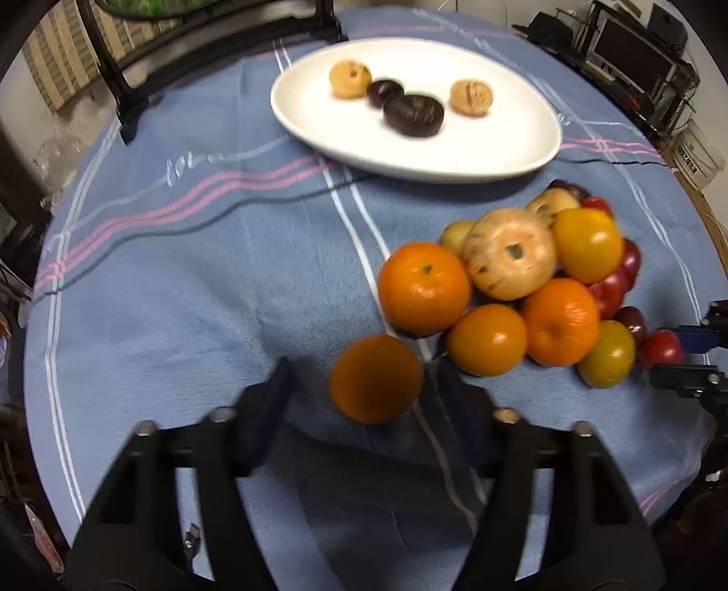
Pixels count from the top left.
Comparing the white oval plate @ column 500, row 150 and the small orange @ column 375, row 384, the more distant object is the white oval plate.
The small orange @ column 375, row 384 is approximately 0.038 m in width.
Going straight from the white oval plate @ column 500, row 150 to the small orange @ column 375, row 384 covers 0.198 m.
